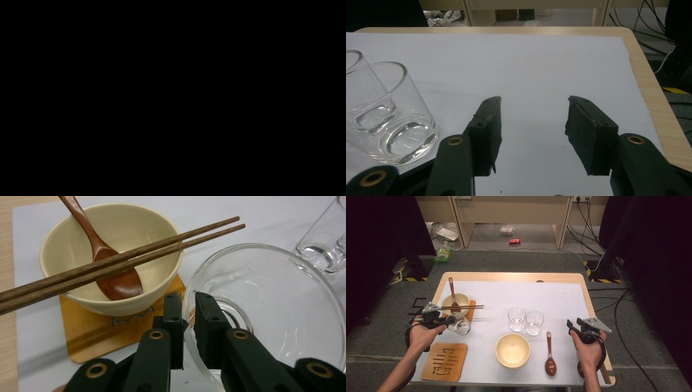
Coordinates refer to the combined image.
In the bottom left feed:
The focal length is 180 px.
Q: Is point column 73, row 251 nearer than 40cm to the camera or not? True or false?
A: True.
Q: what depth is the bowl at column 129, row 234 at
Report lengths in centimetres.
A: Around 20.6cm.
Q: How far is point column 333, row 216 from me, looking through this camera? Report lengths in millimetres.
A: Around 199mm.
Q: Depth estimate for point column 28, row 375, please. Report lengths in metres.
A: Around 0.160m.
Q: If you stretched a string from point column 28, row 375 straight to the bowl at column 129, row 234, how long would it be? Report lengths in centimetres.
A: Around 17.2cm.
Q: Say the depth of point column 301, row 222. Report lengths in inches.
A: Around 12.4in.
